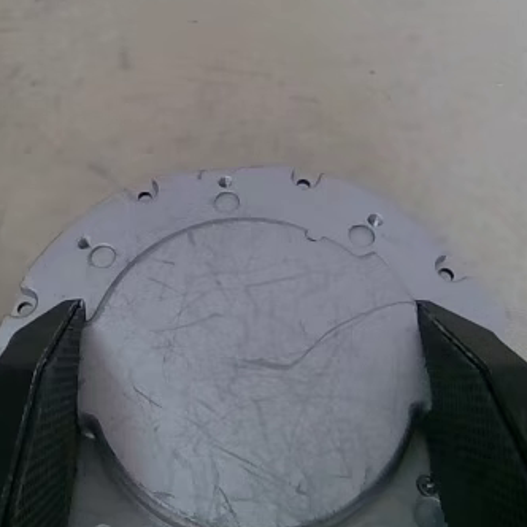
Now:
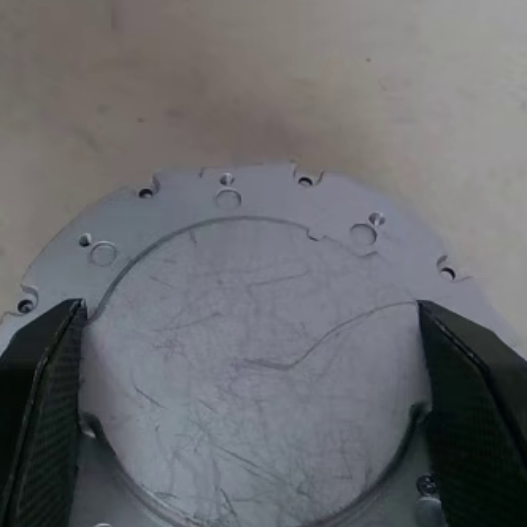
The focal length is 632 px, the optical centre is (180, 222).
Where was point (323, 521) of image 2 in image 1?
moved
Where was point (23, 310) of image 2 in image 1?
on the gripper
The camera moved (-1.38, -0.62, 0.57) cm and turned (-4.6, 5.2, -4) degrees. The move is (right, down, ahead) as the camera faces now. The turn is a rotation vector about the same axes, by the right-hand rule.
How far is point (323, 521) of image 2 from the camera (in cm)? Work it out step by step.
Match in image 1: it moved, so can't triangulate
Depth by eye ≈ 8.7 cm
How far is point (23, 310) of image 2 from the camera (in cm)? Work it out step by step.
Match in image 1: it moves with the camera, so can't triangulate
Depth by eye ≈ 10.7 cm
